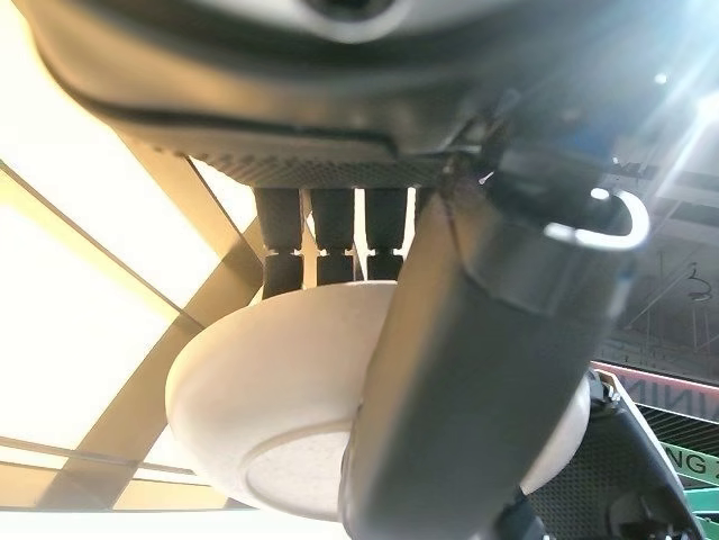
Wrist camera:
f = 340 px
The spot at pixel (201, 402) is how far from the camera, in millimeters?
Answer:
95 mm.
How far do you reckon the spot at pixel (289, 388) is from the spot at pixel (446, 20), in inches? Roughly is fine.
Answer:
3 in.
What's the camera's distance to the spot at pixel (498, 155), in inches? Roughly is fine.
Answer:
2 in.
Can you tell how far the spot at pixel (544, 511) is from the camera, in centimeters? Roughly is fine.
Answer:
20 cm.
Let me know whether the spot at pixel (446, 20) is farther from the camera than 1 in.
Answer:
Yep.
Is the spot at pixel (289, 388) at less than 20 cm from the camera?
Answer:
Yep.
